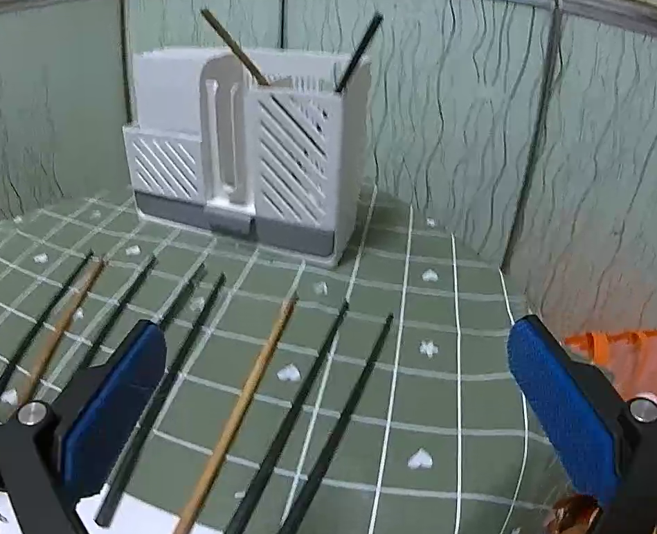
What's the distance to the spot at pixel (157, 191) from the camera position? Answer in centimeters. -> 42.1 cm
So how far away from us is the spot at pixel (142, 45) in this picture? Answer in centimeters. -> 80.4 cm
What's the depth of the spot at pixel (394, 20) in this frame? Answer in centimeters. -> 57.2 cm
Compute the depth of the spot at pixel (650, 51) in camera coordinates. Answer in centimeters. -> 41.1 cm
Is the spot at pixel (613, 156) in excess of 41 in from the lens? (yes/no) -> No
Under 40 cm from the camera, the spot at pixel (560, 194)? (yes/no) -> No
